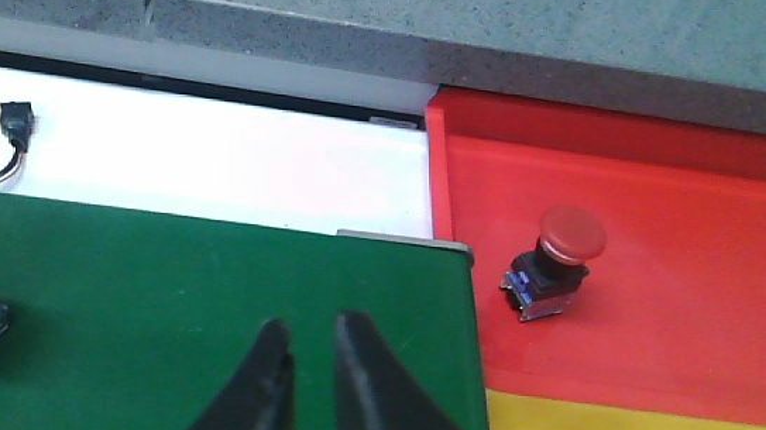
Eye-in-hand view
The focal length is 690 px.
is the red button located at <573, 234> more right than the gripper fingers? Yes.
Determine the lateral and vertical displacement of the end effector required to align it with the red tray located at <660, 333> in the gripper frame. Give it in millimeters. Right 220 mm; down 179 mm.
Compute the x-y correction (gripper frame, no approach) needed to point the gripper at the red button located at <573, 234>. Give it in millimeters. Right 145 mm; down 98 mm.
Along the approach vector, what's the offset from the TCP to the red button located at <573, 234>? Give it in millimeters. 265 mm.
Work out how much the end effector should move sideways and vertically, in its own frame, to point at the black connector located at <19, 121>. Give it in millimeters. Left 209 mm; down 62 mm.
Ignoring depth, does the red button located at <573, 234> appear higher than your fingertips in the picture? Yes.
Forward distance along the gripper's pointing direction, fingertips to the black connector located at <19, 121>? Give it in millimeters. 371 mm.
